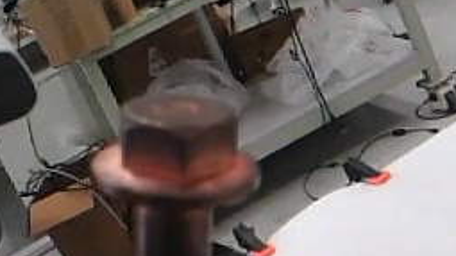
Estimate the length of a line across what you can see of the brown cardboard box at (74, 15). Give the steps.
Physical span: about 19.8 cm
Edges: (36, 35), (105, 1)
Apparent span = sqrt((105 - 36)^2 + (35 - 1)^2) = 77 px
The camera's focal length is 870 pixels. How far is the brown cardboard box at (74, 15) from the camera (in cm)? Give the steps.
Depth = focal length * physical span / apparent span = 870 * 19.8 / 77 = 223.7 cm
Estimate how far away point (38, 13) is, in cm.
221.8
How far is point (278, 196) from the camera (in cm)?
242.1
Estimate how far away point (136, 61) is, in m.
2.71
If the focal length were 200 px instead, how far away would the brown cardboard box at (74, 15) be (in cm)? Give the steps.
Depth = focal length * physical span / apparent span = 200 * 19.8 / 77 = 51.4 cm
